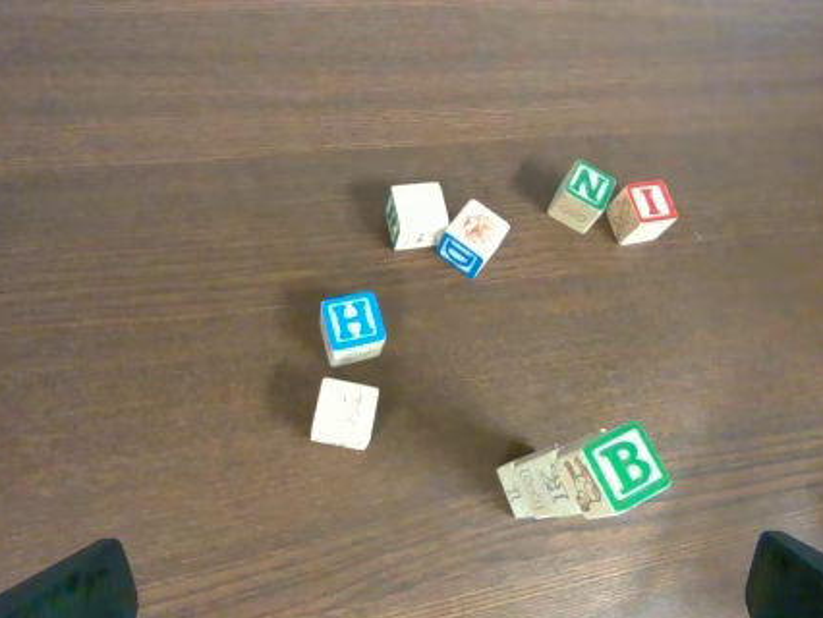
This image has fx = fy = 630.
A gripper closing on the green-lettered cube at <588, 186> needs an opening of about 0.03 m.
